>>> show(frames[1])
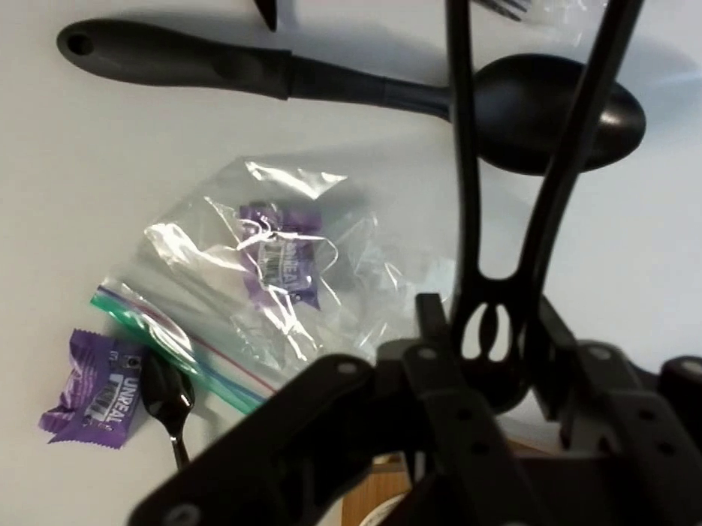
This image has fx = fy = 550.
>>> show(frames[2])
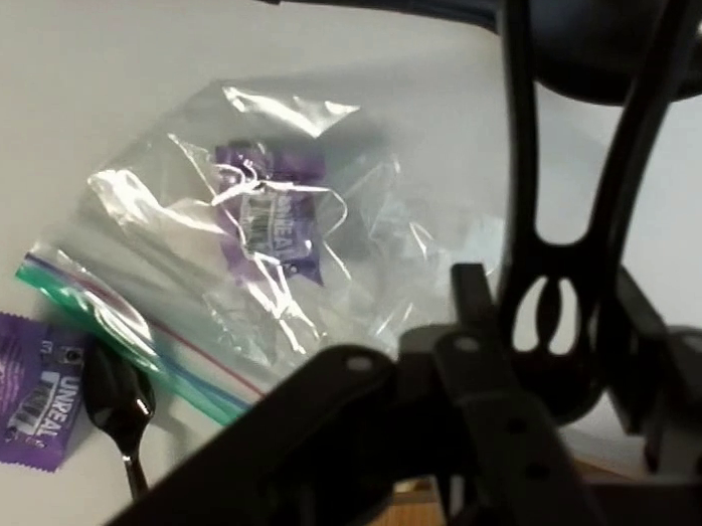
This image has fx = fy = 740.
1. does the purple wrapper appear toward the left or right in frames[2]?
left
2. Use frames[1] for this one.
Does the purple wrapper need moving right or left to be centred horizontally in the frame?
right
